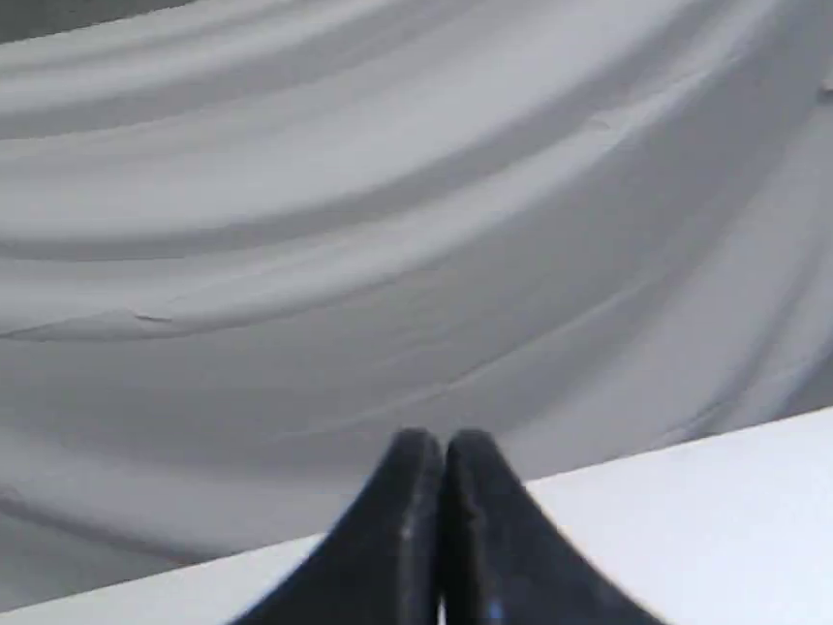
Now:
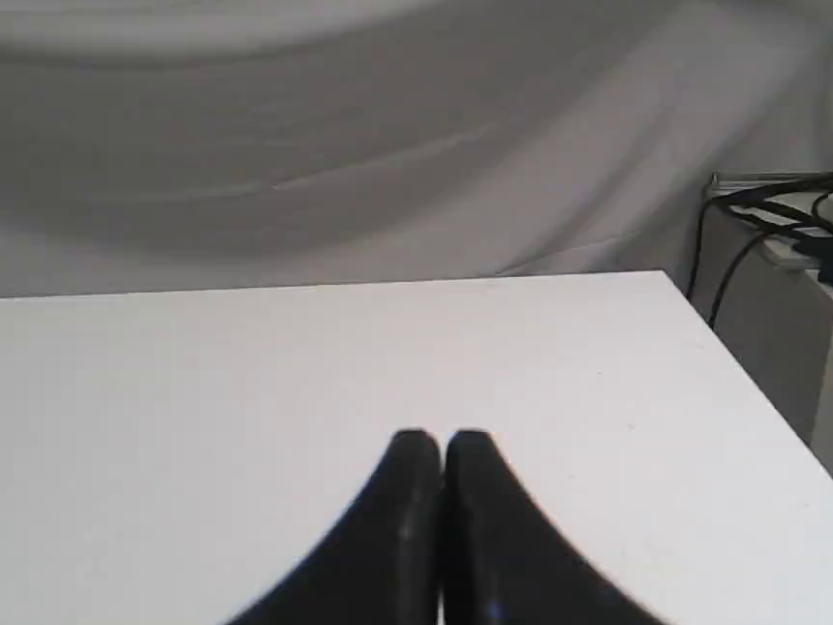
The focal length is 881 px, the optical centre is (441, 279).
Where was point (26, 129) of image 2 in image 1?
[225, 383]
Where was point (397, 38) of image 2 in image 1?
[536, 221]
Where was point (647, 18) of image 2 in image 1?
[778, 140]
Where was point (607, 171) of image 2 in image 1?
[779, 295]
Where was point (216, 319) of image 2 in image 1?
hidden
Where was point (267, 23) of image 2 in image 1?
[415, 239]
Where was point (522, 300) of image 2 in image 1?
[719, 463]
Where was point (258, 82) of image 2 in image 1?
[417, 293]
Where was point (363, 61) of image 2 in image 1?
[509, 250]
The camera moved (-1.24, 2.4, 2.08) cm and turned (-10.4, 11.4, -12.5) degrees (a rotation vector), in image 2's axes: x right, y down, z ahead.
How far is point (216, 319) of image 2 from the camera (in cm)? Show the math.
Match in image 1: hidden, so can't triangulate
Depth ≈ 66.6 cm
